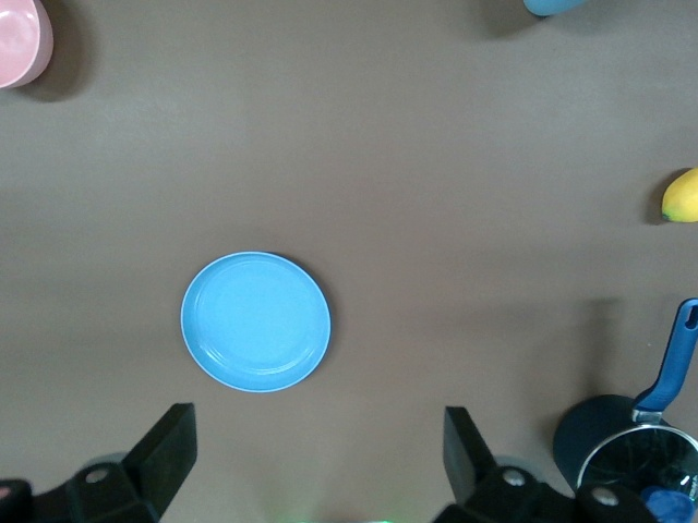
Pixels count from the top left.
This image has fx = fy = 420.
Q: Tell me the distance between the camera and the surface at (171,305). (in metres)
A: 0.576
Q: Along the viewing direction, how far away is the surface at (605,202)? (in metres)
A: 0.541
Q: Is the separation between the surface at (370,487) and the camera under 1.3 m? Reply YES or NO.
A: YES
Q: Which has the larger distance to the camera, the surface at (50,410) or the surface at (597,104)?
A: surface at (50,410)
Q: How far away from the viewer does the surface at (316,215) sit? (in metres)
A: 0.547
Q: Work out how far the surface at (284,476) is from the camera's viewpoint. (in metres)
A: 0.638
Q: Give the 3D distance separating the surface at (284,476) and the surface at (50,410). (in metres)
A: 0.357
